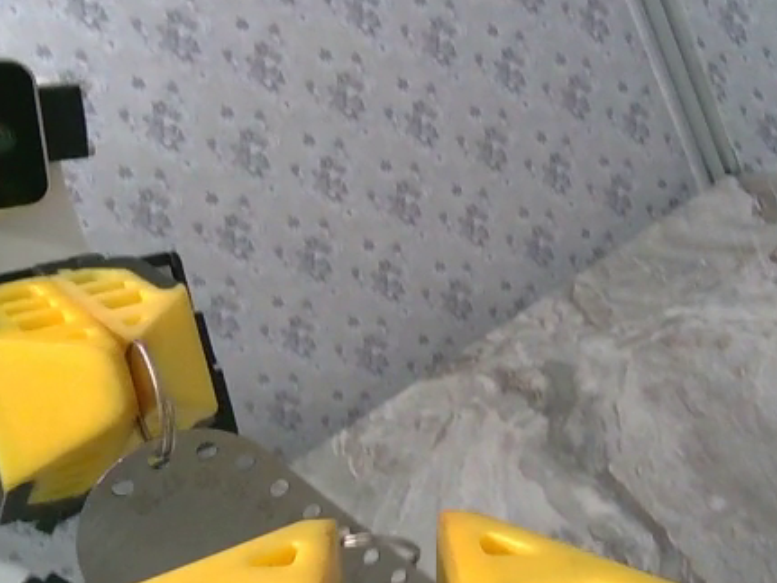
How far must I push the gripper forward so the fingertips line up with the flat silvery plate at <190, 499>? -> 0.037 m.
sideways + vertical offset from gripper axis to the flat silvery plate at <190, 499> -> 0.038 m to the left, then 0.025 m down.
